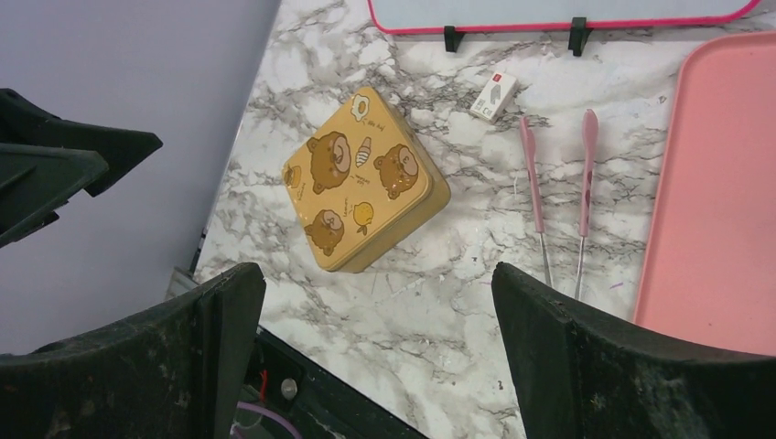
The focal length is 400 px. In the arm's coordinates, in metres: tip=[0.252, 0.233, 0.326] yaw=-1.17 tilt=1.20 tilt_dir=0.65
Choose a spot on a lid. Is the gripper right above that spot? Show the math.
Lid: pixel (357, 180)
Going straight down, the gripper lands at: (549, 304)
Error right in the image ≈ -0.200 m
Error up in the image ≈ 0.154 m
Image right, in the arm's axes = (cos(yaw), sin(yaw)) = (cos(-1.17), sin(-1.17)) = (0.390, -0.921)
Image up, in the arm's axes = (-sin(yaw), cos(yaw)) = (0.921, 0.390)
Move = error right * image right + error up * image up = -0.200 * (0.390, -0.921) + 0.154 * (0.921, 0.390) = (0.064, 0.244) m
Target = tip + move = (0.252, 0.233) + (0.064, 0.244) = (0.316, 0.477) m
Length of the move = sqrt(0.064^2 + 0.244^2) = 0.252 m
Lined up (within 0.02 m)? 0.252 >= 0.02, so no
